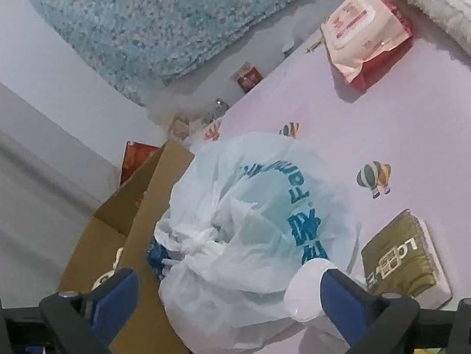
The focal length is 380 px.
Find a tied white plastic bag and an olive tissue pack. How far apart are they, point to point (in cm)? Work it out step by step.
Tied white plastic bag: pixel (248, 242), depth ~ 31.6 cm
Olive tissue pack: pixel (406, 257), depth ~ 22.6 cm
Gap across the image ~ 10.0 cm
Depth gap = 31.6 - 22.6 = 9.0 cm
Straight-line distance = sqrt(gap across the image**2 + depth gap**2) = sqrt(10.0**2 + 9.0**2) = 13.5 cm
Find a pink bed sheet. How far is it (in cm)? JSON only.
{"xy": [449, 142], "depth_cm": 28.0}
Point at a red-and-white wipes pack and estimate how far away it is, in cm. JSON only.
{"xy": [368, 26], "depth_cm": 42.8}
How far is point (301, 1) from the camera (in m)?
1.81
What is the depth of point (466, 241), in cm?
22.2
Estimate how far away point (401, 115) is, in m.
0.36
